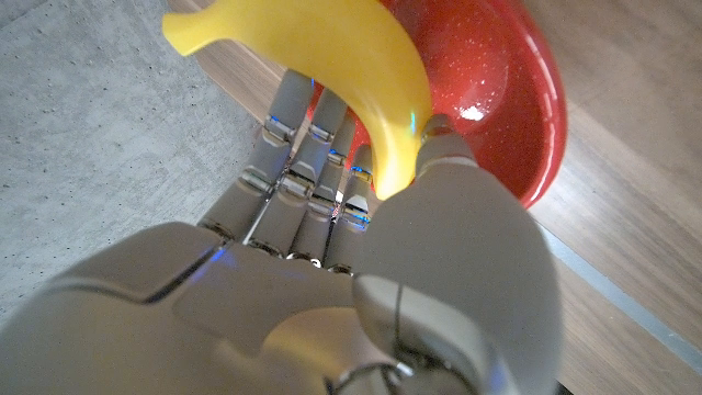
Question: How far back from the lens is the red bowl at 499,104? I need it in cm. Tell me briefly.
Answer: Somewhere near 13.0 cm.

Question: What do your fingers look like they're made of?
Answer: They look like grey plastic or coated segments with shiny metal at the joints.

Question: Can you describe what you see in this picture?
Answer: My grey robotic hand is reaching toward a yellow banana, with a shiny red bowl behind it on a wood-look surface beside a grey, concrete-like area.

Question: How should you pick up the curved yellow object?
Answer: I should wrap my fingers and thumb gently around its middle and lift it steadily without squeezing hard.

